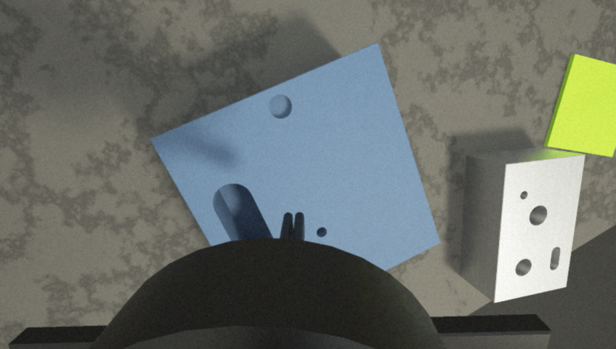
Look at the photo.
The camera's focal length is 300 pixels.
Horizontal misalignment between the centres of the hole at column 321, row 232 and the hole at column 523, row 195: 18.6 cm
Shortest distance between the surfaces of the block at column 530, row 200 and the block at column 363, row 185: 7.3 cm
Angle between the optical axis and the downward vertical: 17°
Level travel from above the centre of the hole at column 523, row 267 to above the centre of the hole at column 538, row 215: 5.1 cm
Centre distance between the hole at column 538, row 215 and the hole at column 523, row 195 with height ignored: 2.8 cm
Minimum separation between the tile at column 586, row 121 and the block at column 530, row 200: 1.0 cm
